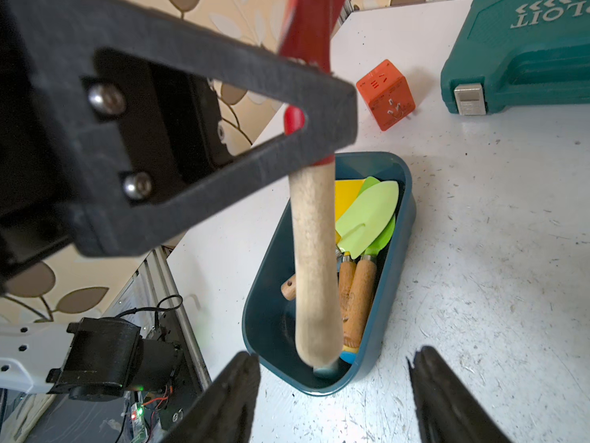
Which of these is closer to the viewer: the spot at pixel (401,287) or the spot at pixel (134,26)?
spot at pixel (134,26)
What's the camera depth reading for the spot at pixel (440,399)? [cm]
6.2
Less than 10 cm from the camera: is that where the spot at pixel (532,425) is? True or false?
False.
